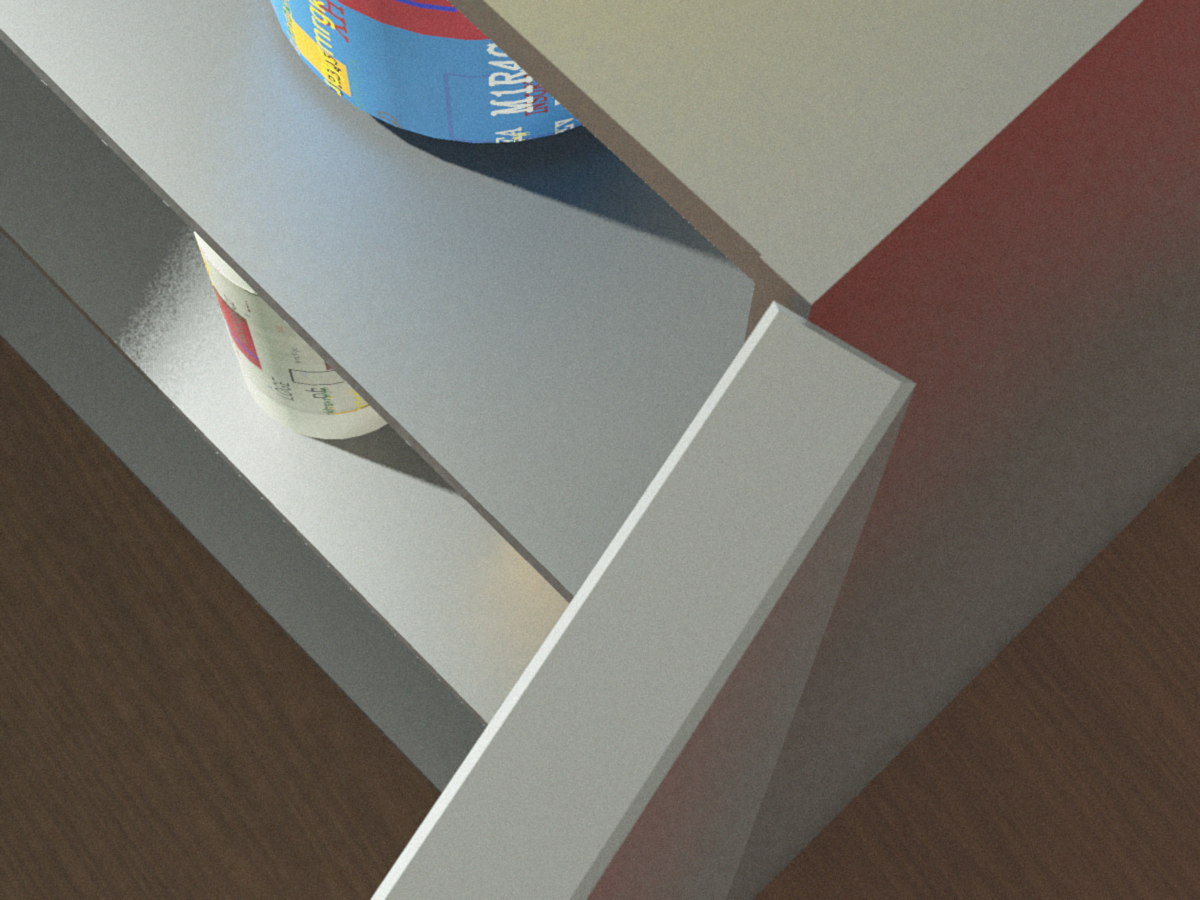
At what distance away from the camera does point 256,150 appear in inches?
14.77

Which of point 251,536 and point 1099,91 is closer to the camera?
point 1099,91

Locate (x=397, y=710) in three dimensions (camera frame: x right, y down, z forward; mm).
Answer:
(-56, 72, 657)

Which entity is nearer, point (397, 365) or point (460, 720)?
point (397, 365)

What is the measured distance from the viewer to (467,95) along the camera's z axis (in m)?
0.355

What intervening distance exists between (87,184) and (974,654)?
251 millimetres

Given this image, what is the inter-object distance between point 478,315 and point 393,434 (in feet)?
0.524

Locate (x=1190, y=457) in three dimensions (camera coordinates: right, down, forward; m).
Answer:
(0.170, 0.002, 0.679)

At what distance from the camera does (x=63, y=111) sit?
54.9 cm

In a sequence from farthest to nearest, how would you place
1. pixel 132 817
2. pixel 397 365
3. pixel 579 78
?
pixel 132 817 > pixel 397 365 > pixel 579 78

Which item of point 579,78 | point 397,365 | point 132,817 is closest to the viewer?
point 579,78

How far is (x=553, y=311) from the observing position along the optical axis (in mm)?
366

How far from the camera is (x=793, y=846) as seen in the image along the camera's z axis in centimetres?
61.7

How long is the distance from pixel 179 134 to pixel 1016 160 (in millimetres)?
191

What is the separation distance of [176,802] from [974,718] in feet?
0.734

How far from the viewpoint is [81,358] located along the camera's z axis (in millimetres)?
692

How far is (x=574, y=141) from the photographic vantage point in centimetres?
37.6

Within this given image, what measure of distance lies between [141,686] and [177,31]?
31.8 centimetres

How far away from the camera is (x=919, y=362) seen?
0.838 ft

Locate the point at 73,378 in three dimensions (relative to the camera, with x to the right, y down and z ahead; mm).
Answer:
(-154, -21, 690)

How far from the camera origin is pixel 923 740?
26.06 inches

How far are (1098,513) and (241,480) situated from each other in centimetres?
24.7

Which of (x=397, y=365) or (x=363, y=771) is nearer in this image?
(x=397, y=365)
